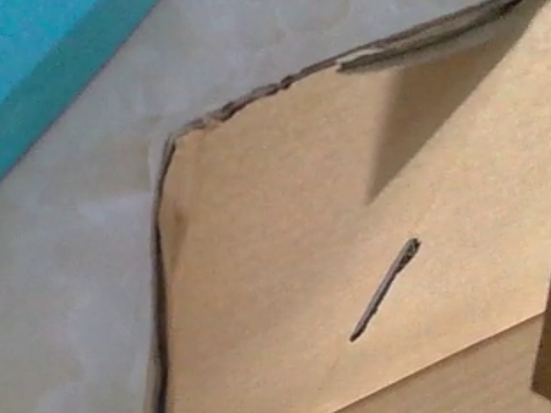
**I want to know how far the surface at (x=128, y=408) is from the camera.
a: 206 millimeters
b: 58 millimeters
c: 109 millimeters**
a

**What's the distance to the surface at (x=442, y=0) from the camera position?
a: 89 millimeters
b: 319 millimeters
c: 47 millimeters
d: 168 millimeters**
b

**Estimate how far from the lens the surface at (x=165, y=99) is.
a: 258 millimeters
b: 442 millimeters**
a

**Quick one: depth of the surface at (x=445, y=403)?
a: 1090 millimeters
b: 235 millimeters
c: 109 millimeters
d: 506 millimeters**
b

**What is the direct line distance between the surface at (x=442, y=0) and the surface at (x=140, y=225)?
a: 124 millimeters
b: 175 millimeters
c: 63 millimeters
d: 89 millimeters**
b

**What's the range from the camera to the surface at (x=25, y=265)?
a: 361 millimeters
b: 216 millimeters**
b

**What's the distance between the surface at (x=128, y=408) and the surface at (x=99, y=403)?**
9 millimeters.

